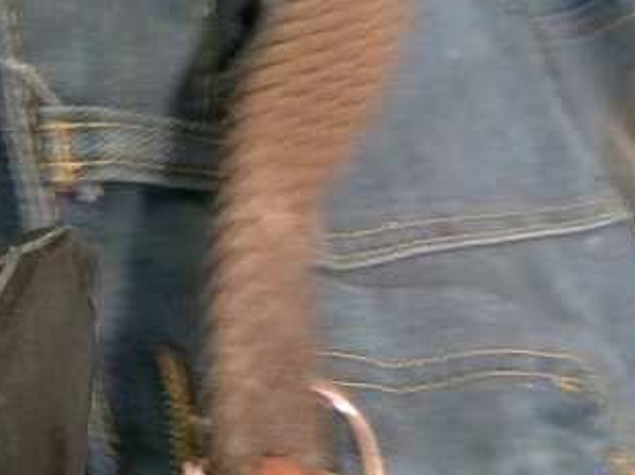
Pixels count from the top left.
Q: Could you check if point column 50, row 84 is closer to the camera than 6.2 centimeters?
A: no
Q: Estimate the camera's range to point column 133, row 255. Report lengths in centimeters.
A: around 13.8 centimeters
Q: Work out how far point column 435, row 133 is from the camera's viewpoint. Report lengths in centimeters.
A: around 24.0 centimeters
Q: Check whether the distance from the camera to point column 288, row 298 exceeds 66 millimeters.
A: yes
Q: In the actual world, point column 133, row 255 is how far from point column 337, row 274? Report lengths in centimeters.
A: around 5.8 centimeters
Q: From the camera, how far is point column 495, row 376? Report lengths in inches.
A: around 7.9 inches
